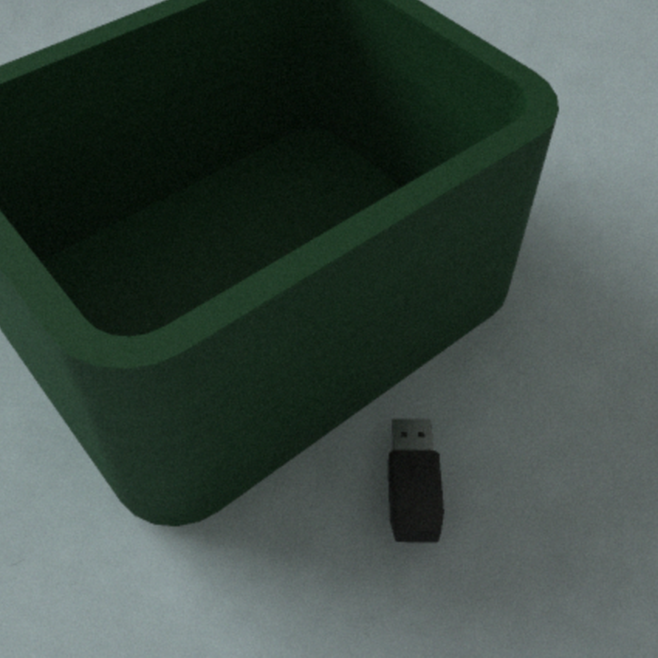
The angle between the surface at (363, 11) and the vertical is 0°.
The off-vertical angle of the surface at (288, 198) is 90°.
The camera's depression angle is 53°.
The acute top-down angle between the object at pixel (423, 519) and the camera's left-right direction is 89°.
